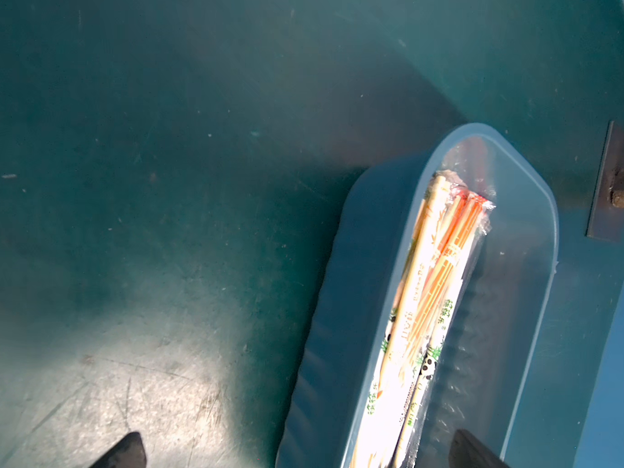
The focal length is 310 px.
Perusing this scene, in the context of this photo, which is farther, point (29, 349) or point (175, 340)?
point (175, 340)

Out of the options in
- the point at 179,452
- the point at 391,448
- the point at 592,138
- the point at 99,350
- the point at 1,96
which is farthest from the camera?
the point at 592,138

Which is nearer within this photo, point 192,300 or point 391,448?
point 192,300

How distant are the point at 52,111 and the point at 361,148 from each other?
0.499 feet

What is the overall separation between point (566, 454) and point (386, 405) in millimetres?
538

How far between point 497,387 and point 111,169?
0.894ft

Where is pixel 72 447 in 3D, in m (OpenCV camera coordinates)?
(-0.105, 0.088, 0.125)

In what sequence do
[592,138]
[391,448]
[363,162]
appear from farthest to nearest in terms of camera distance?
1. [592,138]
2. [391,448]
3. [363,162]

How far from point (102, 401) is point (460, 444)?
14.4cm

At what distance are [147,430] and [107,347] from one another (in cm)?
4.6

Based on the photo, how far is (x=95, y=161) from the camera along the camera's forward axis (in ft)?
0.393

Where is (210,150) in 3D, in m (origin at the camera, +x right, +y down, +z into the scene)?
(-0.049, -0.037, 0.144)

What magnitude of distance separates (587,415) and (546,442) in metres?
0.165

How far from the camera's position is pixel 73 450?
12.5 centimetres

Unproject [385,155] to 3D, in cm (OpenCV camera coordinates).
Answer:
(4.7, -4.8, 20.5)

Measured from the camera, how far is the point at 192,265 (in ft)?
0.476

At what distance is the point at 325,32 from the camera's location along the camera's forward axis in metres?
0.171

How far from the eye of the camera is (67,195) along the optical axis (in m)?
0.116

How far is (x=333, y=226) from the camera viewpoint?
18.9 centimetres

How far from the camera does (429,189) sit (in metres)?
0.205

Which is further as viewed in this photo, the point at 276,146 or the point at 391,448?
the point at 391,448

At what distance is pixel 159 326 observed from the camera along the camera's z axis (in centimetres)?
14.0

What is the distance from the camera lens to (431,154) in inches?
5.37
